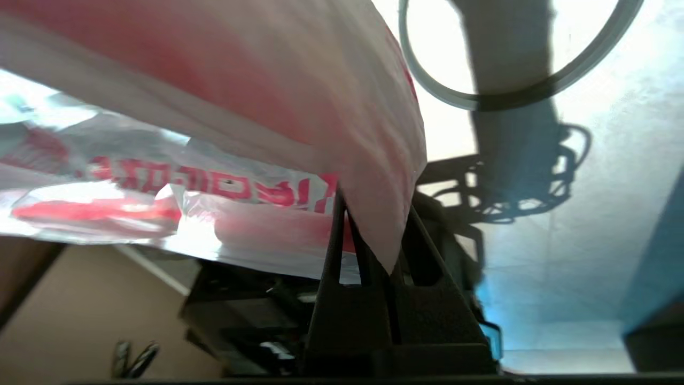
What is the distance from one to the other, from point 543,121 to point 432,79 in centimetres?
15.9

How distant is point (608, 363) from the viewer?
90.0 centimetres

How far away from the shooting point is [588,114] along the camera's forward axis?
0.436 metres

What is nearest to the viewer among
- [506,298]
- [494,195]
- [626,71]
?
[626,71]

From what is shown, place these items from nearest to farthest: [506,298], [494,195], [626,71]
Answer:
[626,71]
[494,195]
[506,298]

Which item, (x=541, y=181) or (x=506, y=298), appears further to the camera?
(x=506, y=298)

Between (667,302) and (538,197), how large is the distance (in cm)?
41.7

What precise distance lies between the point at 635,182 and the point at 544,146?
0.151m

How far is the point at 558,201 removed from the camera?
543mm

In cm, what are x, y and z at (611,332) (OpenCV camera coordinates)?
(62.4, 32.6, 79.2)

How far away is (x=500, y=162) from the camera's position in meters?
0.508

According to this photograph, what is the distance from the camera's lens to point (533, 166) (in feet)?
1.646

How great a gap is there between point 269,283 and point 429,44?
14.52 inches

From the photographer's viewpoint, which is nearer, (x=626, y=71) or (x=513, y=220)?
(x=626, y=71)

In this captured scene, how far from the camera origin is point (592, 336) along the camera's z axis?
81.7 centimetres

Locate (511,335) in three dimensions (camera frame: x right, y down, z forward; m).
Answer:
(0.439, 0.375, 0.895)

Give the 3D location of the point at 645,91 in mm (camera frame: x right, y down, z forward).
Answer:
(357, -120, 402)

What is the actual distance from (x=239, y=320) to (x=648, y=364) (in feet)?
3.211

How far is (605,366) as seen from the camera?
91.9 cm

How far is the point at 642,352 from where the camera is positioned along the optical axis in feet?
2.677

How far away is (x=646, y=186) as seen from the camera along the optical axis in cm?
49.3

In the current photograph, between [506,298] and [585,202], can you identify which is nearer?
[585,202]

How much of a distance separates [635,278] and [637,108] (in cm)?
39.4
